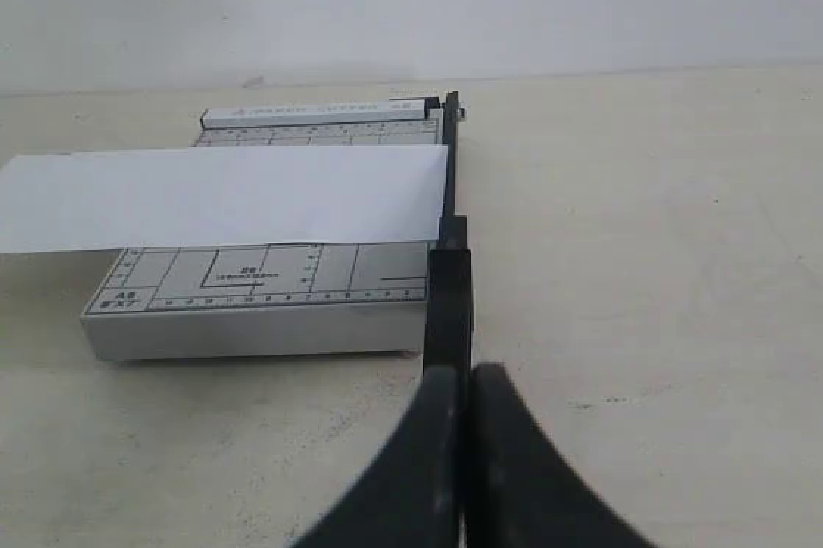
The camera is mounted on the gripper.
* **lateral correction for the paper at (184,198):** Left.
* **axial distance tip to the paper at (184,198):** 337 millimeters.
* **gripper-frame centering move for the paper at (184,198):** Left: 175 millimeters, then down: 74 millimeters.
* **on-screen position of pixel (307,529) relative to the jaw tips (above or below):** Below.
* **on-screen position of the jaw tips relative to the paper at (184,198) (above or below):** Below.
